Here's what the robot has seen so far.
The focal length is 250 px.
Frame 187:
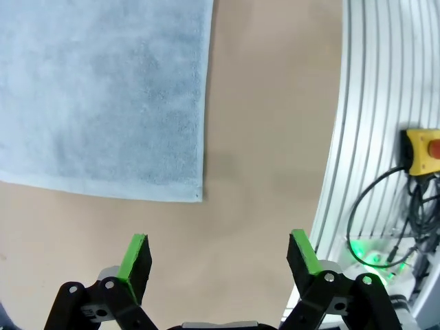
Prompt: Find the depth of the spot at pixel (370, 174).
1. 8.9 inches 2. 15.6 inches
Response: 2

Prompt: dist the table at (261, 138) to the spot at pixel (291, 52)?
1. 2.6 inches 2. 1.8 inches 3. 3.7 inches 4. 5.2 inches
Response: 3

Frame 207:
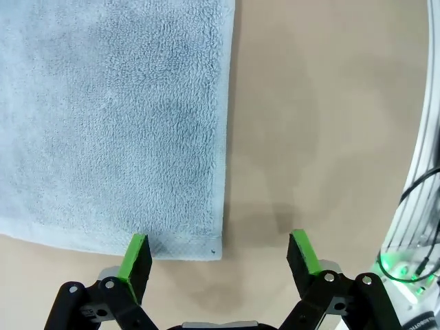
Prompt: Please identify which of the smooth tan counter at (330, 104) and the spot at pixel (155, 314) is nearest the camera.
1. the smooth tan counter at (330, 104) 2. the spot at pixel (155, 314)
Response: 1

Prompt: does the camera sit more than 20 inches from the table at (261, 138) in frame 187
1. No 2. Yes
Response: 1

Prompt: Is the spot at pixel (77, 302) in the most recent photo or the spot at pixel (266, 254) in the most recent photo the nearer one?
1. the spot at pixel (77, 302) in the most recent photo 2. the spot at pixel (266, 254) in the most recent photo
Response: 1

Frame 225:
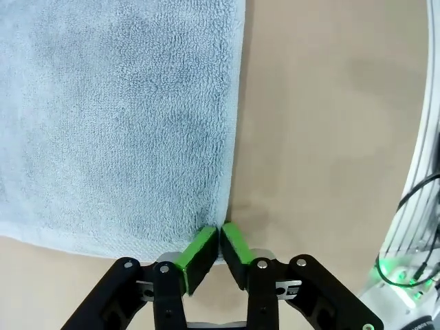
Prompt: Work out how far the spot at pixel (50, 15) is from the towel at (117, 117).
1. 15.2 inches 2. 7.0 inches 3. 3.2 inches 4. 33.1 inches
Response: 3

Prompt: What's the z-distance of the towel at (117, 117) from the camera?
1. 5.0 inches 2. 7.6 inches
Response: 1

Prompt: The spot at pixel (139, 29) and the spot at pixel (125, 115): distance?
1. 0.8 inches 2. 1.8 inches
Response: 2

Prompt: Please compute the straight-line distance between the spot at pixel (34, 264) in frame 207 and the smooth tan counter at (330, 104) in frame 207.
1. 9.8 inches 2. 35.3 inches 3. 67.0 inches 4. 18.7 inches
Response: 1

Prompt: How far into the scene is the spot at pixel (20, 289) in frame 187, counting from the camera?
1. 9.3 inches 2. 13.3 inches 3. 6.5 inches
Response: 2

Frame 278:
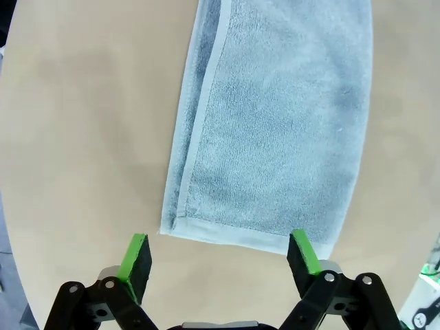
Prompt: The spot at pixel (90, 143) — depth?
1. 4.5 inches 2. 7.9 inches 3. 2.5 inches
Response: 2

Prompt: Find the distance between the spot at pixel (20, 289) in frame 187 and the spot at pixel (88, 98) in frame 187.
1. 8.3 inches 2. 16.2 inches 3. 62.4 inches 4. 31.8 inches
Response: 2

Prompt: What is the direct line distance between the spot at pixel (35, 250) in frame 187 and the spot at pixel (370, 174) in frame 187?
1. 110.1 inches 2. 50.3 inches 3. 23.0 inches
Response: 3

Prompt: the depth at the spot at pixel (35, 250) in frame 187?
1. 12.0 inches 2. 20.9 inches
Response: 1

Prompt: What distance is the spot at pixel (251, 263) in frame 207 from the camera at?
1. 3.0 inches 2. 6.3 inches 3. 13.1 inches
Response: 2

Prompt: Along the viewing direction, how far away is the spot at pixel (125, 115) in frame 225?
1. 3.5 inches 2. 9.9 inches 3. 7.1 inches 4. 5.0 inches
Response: 4

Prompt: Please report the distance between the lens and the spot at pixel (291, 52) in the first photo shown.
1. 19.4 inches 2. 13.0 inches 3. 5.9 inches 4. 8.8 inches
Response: 4

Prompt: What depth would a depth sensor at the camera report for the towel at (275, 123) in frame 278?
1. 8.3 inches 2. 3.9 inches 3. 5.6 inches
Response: 1

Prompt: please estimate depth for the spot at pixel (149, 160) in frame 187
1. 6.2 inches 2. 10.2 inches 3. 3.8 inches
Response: 2

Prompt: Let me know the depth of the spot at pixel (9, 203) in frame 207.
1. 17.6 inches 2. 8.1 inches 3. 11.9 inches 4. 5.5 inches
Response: 4

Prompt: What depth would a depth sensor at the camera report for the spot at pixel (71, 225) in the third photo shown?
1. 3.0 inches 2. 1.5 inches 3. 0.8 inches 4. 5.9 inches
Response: 4

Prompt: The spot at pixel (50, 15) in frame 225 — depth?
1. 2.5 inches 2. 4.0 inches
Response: 2

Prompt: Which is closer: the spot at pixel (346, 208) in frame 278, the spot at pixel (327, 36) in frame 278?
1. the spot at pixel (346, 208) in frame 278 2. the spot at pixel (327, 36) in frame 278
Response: 2

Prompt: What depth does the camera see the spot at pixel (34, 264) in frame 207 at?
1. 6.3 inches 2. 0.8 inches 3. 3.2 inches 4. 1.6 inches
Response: 1

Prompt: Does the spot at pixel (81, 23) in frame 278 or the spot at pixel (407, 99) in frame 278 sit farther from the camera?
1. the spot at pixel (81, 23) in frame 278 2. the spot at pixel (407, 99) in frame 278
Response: 2

